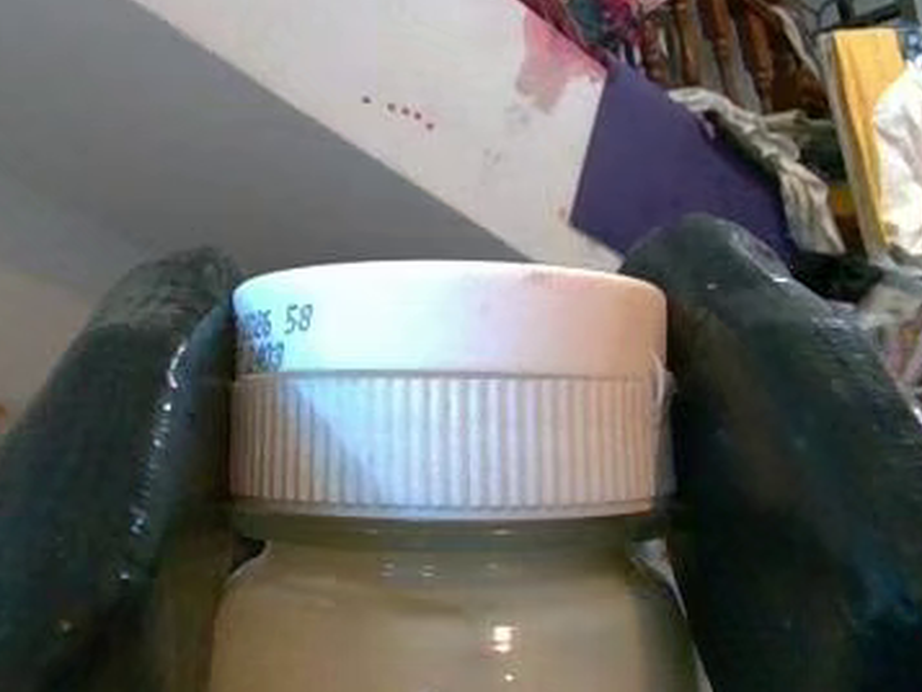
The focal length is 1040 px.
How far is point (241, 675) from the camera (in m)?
0.082
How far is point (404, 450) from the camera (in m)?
0.074
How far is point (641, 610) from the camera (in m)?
0.076
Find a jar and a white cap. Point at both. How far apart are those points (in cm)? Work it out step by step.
Jar: at (455, 664), depth ≈ 7.3 cm
White cap: at (409, 388), depth ≈ 7.3 cm
Difference in the image plane ≈ 2.0 cm
Depth difference = 7.3 - 7.3 = 0.0 cm
Total distance = sqrt(difference in the image plane^2 + depth difference^2) = sqrt(2.0^2 + 0.0^2) = 2.0 cm
